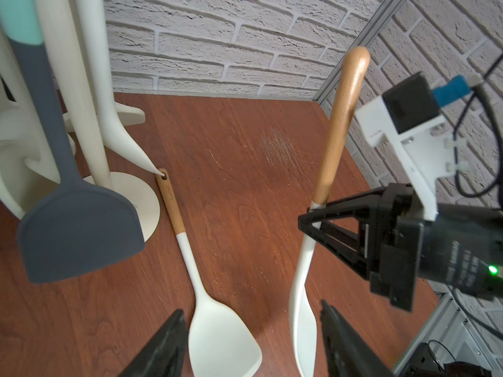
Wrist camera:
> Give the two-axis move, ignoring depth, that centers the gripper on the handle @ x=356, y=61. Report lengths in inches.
For the TCP to aim directly at the handle @ x=356, y=61, the required in-plane correction is 3.0in right and 3.9in up.
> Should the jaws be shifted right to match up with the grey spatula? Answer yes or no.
no
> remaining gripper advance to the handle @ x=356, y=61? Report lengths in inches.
The handle @ x=356, y=61 lies ahead of the gripper tips, along the gripper axis, by 4.8in.
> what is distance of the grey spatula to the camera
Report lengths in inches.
The grey spatula lies at roughly 7.7in from the camera.
